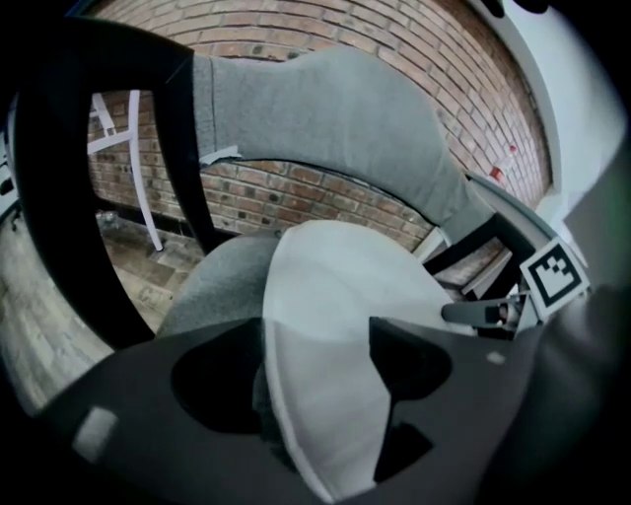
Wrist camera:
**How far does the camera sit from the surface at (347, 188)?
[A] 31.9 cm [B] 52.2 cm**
B

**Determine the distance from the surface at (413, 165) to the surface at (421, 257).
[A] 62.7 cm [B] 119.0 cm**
A

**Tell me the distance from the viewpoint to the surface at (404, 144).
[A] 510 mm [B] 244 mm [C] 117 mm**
B

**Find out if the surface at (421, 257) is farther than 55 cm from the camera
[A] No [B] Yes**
B

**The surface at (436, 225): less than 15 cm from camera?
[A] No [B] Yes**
A

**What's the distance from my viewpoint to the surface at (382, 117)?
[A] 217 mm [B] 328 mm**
A

